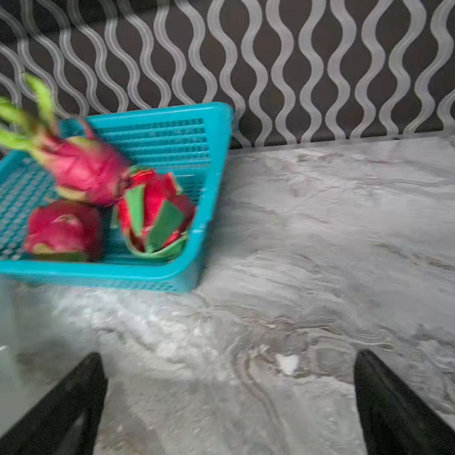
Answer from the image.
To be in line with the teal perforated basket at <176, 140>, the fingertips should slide 94 mm left.
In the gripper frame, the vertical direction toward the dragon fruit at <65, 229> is down.
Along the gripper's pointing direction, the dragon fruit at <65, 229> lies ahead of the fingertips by 240 mm.
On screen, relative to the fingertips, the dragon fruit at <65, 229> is higher.
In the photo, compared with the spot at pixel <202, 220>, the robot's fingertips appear lower.
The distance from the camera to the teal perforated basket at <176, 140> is 464 mm.
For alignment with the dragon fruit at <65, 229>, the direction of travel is left.
